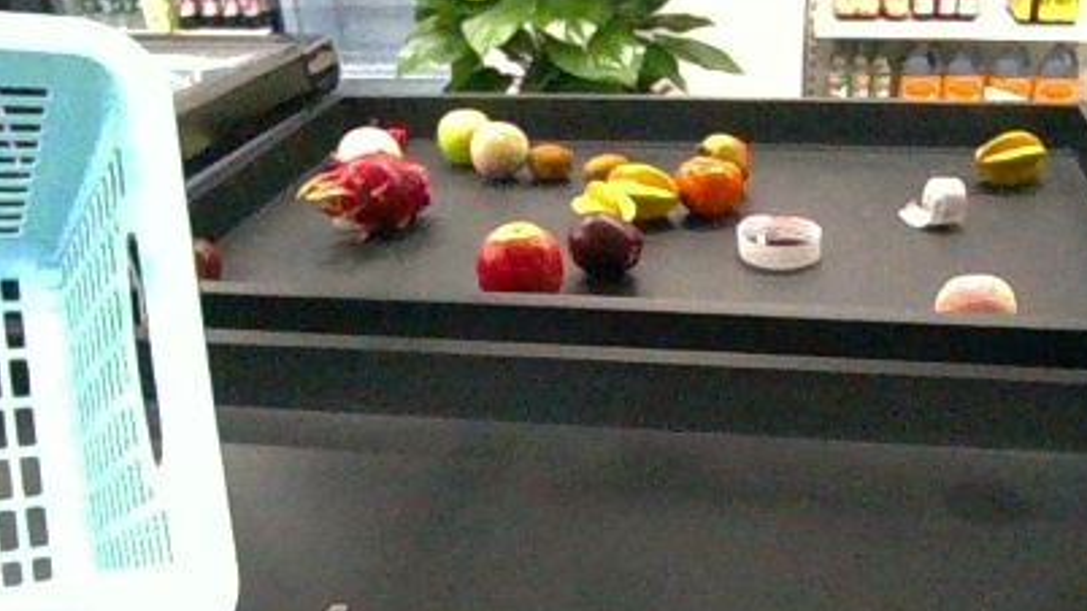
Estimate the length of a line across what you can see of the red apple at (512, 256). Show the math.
Real size ≈ 8.9 cm
Opposite edges: (477, 256), (561, 256)
Size in the image = 561 − 477 = 84 px
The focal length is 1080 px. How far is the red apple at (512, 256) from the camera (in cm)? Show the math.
Distance = focal length × real size ÷ size in the image = 1080 × 8.9 ÷ 84 = 114.4 cm
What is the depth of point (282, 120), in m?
1.53
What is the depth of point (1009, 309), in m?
1.08
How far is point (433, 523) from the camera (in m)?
0.84
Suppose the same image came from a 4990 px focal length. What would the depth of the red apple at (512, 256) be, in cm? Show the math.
Distance = focal length × real size ÷ size in the image = 4990 × 8.9 ÷ 84 = 528.7 cm
